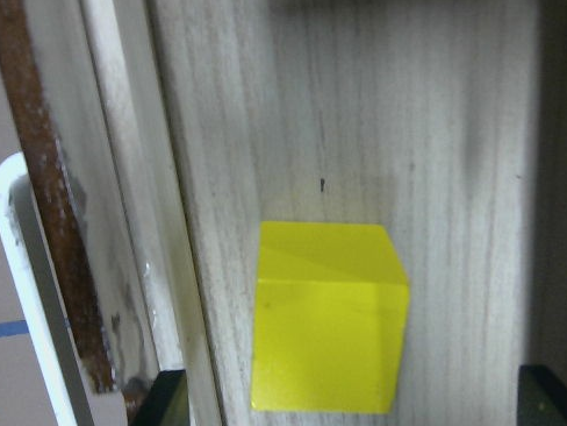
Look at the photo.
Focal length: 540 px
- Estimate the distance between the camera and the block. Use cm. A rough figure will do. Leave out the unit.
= 17
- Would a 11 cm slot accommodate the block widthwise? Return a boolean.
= true
